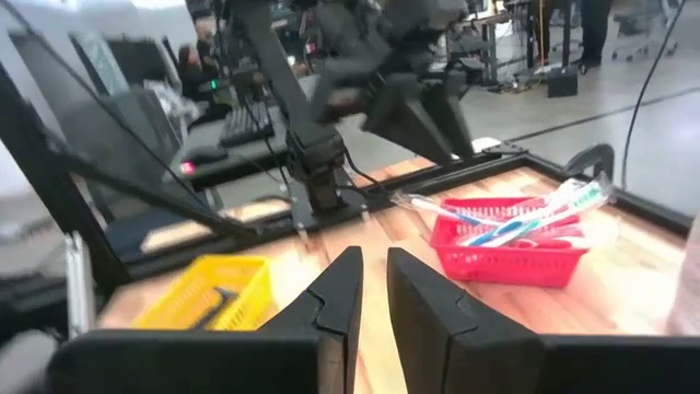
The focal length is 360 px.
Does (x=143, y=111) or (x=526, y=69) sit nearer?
(x=143, y=111)

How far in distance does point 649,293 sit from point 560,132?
10.065ft

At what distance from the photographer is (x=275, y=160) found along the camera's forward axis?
2.815ft

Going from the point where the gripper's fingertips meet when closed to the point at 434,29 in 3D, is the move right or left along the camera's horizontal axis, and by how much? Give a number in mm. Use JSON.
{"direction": "right", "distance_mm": 60}

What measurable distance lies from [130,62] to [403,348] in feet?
14.083

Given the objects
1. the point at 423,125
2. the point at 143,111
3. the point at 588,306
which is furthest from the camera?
the point at 143,111

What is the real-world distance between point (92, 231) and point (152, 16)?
4383mm

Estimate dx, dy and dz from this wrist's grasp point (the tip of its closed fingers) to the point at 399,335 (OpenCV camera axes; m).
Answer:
(0.003, 0.016, -0.019)

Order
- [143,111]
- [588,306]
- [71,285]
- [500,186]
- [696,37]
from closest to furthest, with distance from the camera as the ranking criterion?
[588,306] < [71,285] < [500,186] < [143,111] < [696,37]

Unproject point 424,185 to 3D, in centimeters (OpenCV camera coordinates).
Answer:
(13.6, -2.4, 61.7)

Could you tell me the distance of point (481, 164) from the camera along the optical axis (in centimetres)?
63.7

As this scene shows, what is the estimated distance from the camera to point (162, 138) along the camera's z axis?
183.7 cm

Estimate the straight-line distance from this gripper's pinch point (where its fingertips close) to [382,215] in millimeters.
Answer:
484

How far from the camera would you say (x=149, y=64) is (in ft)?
11.909

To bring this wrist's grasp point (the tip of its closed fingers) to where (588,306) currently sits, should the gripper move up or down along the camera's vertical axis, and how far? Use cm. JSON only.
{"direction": "down", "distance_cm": 8.7}

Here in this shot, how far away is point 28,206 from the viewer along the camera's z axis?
374.2cm

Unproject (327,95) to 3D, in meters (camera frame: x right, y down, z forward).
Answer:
(-0.014, -0.076, 0.260)

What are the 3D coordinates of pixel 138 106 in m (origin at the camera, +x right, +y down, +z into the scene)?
(-1.048, -0.465, 1.767)

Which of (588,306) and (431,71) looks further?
(588,306)

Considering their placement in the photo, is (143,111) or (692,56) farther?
(692,56)

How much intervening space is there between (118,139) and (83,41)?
2351mm

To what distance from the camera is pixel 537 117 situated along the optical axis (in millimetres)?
3383

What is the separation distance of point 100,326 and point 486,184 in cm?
62.5

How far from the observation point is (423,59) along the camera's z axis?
30.2 cm

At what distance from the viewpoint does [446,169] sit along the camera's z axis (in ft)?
2.175

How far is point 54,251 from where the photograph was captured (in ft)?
9.431

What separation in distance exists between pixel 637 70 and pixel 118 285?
5.344 meters
